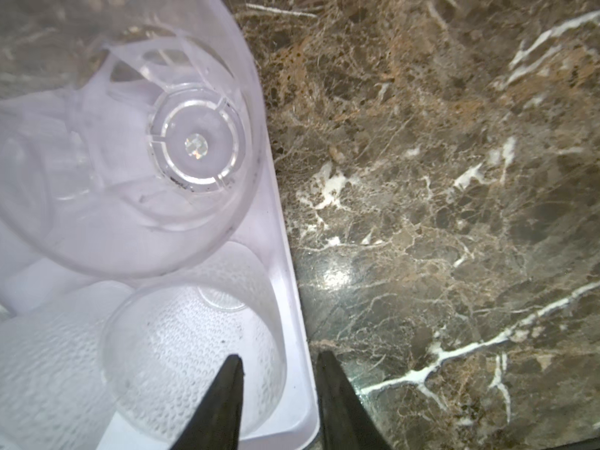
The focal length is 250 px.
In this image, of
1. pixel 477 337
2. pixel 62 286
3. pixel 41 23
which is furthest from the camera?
pixel 477 337

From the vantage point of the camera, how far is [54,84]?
0.444 ft

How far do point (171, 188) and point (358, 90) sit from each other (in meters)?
0.129

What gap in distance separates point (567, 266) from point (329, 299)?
0.177m

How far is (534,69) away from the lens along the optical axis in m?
0.164

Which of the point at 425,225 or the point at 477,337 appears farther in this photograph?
the point at 477,337

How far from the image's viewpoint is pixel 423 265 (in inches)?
7.45

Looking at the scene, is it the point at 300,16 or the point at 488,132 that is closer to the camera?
the point at 300,16

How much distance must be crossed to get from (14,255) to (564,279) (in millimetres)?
389

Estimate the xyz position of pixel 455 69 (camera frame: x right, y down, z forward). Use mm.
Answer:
(93, -88, 159)

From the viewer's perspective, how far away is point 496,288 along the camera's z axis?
7.88 inches

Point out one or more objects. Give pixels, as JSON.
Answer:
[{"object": "frosted glass", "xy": [189, 350]}]

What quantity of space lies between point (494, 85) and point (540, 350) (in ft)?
0.646

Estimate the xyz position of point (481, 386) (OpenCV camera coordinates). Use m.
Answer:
(0.149, 0.125, 0.222)

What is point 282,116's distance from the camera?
0.154 metres

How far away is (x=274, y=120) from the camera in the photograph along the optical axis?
0.505ft

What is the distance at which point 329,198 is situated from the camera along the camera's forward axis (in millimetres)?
170

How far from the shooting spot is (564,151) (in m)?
0.179
